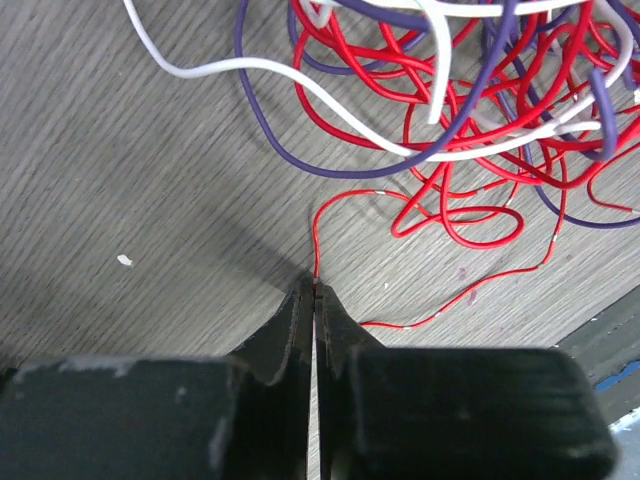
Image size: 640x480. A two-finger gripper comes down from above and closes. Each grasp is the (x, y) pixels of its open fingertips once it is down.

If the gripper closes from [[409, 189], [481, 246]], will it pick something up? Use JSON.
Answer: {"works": false, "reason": "blocked"}

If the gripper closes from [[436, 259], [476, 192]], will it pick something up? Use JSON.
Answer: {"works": true}

